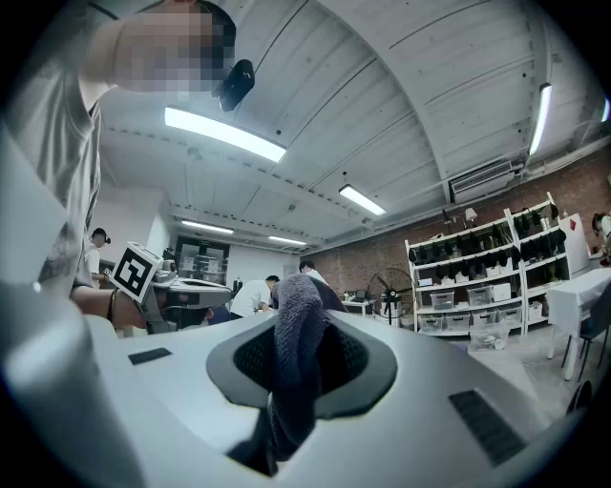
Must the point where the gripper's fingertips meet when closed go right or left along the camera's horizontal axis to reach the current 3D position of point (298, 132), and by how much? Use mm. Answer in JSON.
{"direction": "left", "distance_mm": 88}

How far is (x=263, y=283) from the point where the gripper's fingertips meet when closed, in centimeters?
202.3

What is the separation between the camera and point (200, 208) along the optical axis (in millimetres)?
3048

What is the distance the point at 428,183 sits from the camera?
219.8 centimetres

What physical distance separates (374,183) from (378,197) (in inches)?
21.15

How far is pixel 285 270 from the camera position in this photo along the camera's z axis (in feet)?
19.95

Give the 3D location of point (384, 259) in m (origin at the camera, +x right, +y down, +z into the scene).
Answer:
(2.067, 0.520, 3.561)

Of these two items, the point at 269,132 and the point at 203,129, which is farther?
the point at 269,132

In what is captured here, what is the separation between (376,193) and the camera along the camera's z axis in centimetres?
263.4

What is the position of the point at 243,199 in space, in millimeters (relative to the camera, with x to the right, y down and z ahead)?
(-1314, -856, 2859)

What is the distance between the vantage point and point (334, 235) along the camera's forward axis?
5099 mm

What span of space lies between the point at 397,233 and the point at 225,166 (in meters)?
3.94

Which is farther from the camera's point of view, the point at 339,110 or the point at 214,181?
the point at 214,181

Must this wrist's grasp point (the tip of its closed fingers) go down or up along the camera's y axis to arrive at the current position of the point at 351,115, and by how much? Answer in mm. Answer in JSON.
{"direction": "up", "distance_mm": 1417}

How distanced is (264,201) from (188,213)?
6.853ft

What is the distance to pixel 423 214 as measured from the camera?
279.7 cm

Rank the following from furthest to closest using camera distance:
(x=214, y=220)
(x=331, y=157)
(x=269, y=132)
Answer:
(x=214, y=220) > (x=331, y=157) > (x=269, y=132)

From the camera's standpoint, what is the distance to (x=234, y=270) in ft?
16.42

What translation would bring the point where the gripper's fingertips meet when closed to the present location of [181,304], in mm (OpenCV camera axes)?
(-185, 46, 65)

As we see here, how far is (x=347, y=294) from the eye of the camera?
4.14 m

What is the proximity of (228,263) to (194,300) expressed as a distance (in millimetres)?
5526

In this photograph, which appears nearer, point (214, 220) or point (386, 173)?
point (386, 173)

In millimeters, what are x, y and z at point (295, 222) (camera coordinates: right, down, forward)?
(-306, -498, 4045)

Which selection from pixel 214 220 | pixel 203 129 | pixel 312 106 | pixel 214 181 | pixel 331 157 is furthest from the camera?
pixel 214 220

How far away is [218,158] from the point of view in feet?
5.46

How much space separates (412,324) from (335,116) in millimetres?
3730

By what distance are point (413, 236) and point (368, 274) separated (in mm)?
1557
